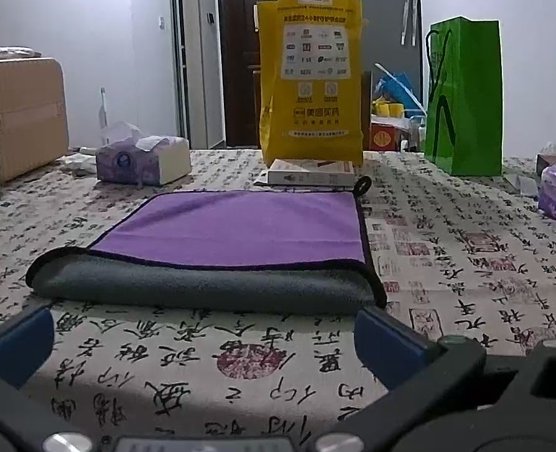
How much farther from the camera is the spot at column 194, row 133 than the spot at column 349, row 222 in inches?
150.6

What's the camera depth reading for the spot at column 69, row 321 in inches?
12.7

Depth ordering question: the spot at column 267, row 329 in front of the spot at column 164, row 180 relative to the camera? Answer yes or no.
Yes.

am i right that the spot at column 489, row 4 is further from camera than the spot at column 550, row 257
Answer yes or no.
Yes.

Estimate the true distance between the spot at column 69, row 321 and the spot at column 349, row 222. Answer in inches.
12.5

